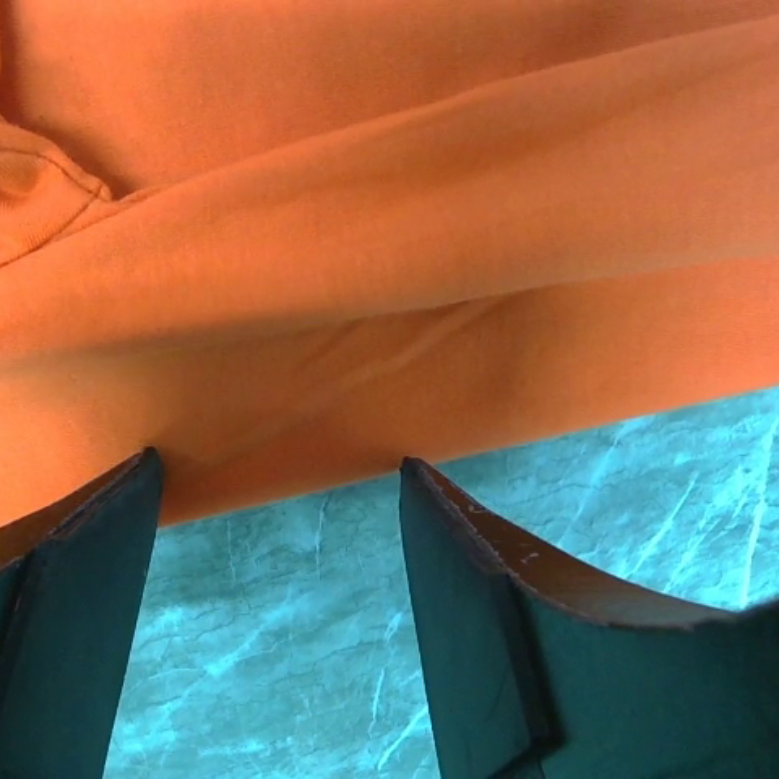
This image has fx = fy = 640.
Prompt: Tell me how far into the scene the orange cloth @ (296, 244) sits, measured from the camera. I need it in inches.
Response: 5.1 inches

